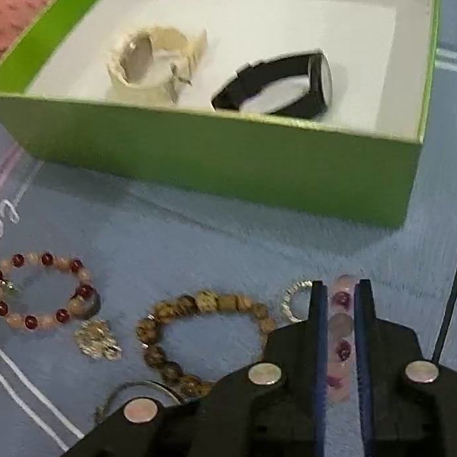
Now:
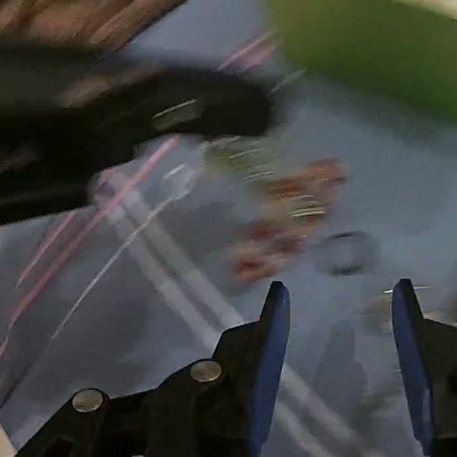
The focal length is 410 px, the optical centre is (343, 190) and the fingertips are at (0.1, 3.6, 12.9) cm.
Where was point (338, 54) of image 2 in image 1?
[61, 146]
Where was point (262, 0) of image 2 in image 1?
out of view
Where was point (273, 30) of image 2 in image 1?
[16, 138]
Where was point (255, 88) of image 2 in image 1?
out of view
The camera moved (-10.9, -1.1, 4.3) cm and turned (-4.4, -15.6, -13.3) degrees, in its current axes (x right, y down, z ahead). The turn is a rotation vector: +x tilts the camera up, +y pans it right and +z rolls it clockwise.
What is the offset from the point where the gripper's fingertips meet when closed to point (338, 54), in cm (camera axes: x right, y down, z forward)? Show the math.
In image 1: (61, 146)
Lens distortion: too large to triangulate
Depth by eye ≈ 20.8 cm
Right of the camera ≈ -0.2 cm
Down from the camera ≈ -7.2 cm
Offset = (right, down, depth) − fingertips = (-0.2, -7.2, 20.8) − (0.1, 3.6, 12.9) = (-0.3, -10.8, 7.9) cm
Is that point where the fingertips would close? no
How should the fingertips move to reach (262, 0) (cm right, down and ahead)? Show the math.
In image 1: out of view, so can't triangulate
Depth by eye ≈ 20.0 cm
Right of the camera ≈ -4.3 cm
Down from the camera ≈ -10.2 cm
Offset = (right, down, depth) − fingertips = (-4.3, -10.2, 20.0) − (0.1, 3.6, 12.9) = (-4.4, -13.8, 7.1) cm
Is that point where the fingertips would close? no
